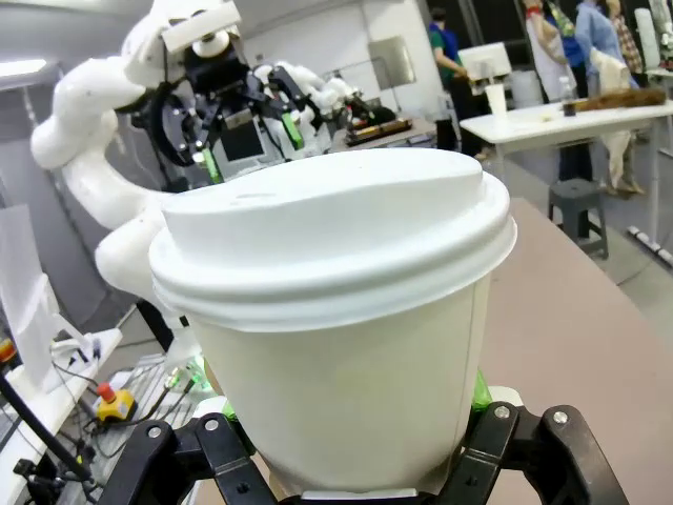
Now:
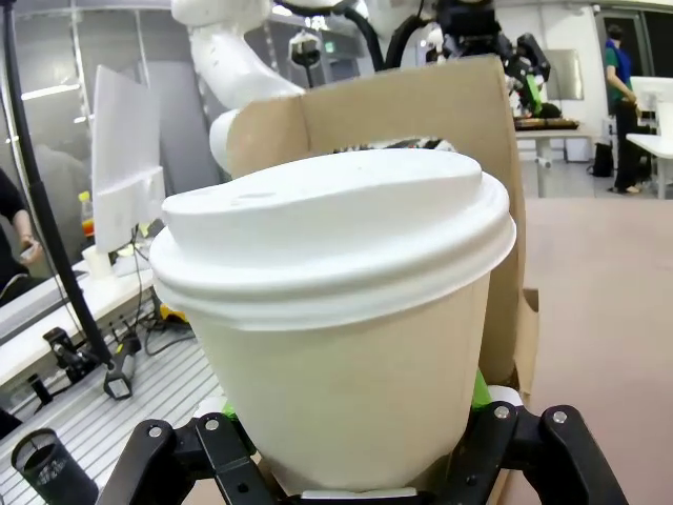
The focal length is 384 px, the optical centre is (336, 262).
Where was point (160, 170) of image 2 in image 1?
[46, 278]
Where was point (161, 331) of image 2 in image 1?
[104, 433]
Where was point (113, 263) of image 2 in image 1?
[36, 382]
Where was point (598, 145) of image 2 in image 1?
[438, 123]
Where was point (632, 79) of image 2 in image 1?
[461, 53]
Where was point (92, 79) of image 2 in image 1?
out of view
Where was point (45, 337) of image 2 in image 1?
[16, 471]
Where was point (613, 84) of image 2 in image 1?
[443, 64]
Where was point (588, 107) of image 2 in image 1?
[422, 88]
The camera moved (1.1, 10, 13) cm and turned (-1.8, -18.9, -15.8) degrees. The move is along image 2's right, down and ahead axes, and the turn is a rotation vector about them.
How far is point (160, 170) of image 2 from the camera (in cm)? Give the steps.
In image 1: (46, 278)
Lens distortion: too large to triangulate
Depth ≈ 106.5 cm
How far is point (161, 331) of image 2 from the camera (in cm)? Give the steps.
In image 1: (104, 433)
Lens distortion: too large to triangulate
Depth ≈ 77.3 cm
